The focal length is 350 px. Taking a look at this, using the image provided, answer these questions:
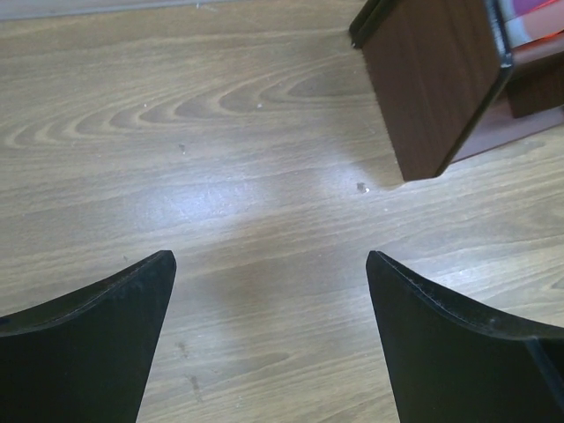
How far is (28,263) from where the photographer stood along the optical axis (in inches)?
10.32

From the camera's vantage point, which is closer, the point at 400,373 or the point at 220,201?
the point at 400,373

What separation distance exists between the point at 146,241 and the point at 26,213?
92mm

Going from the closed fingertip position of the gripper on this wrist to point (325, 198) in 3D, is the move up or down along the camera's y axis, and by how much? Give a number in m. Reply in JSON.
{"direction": "up", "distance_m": 0.033}

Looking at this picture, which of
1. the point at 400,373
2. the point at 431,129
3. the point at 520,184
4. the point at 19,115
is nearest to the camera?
the point at 400,373

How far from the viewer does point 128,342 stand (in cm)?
10.7

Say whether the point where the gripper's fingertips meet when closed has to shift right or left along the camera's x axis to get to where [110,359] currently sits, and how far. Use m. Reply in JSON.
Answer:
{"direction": "left", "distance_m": 0.043}

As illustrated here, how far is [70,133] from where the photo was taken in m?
0.266

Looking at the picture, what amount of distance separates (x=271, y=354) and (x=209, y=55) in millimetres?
249

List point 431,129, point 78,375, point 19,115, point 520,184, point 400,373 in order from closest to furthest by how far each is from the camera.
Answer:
point 78,375 → point 400,373 → point 431,129 → point 19,115 → point 520,184

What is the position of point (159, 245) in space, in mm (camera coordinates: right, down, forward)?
(-99, 24, 273)

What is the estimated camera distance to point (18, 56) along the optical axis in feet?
0.858

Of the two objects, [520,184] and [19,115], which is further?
[520,184]

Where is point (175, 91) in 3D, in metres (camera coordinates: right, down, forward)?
(-0.087, -0.100, 0.275)

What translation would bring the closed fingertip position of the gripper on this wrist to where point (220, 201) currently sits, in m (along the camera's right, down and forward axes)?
(-0.045, -0.030, 0.130)

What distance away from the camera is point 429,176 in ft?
0.835

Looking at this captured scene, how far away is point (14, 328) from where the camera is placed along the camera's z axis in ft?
0.232

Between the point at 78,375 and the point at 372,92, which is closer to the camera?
the point at 78,375

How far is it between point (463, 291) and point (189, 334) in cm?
23.6

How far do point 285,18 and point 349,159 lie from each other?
0.419 ft

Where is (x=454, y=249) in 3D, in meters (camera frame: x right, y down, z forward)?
(0.149, 0.030, 0.301)

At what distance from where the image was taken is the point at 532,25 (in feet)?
0.501

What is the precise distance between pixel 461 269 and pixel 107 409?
11.45 inches

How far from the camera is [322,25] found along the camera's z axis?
28.8 centimetres

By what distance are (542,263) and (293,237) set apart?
230 mm

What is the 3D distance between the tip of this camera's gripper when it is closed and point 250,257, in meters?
0.135

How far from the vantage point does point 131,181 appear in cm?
27.1
